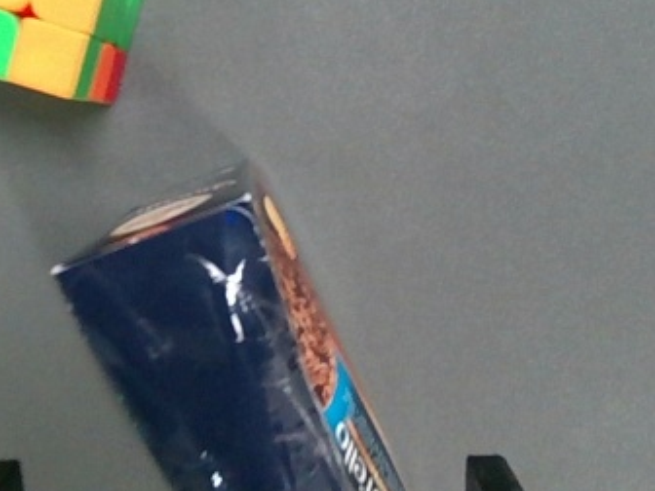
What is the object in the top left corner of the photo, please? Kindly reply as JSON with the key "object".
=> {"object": "puzzle cube"}
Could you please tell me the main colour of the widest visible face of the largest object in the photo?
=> Dark blue
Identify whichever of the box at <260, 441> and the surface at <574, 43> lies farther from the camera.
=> The surface at <574, 43>, it's more distant.
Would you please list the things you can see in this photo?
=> A puzzle cube, a box, gripper tips and a plain surface
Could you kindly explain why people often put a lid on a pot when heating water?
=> A lid keeps heat and steam in, so the water boils sooner.
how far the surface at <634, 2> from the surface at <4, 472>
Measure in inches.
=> ~9.2 inches
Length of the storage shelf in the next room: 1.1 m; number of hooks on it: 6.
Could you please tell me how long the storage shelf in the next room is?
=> 1.1 m
